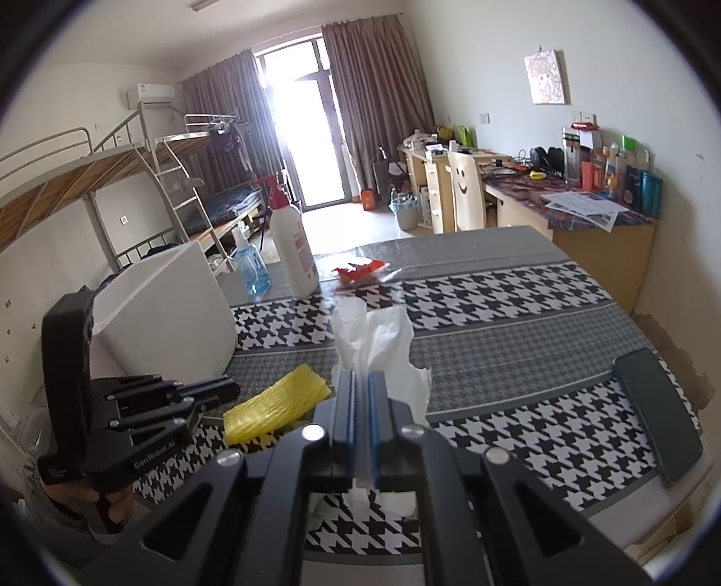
How far is it from the spot at (468, 100) over to the white pump bottle near (292, 246) (metres)? Leave out the unit.
2.47
